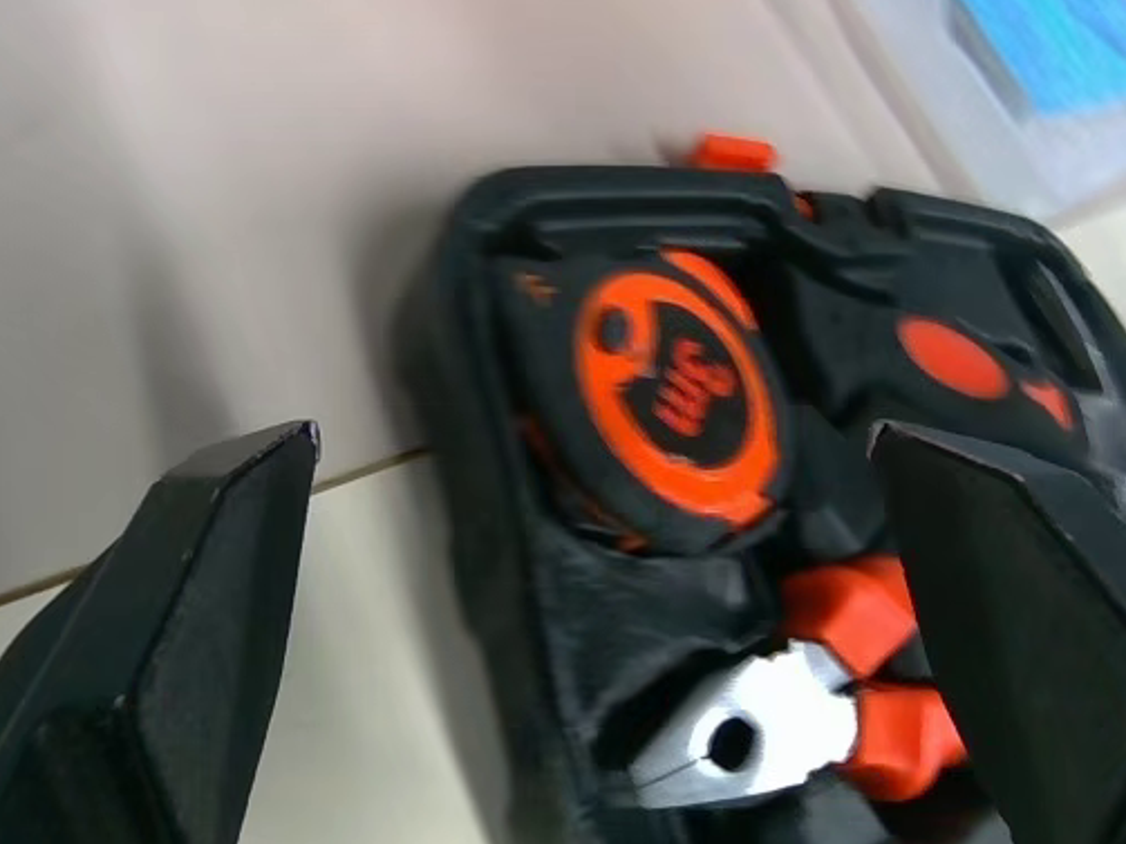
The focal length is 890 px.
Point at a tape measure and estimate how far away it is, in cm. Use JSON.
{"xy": [648, 383], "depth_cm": 15.0}
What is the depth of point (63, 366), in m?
0.130
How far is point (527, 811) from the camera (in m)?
0.126
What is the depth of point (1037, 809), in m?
0.074
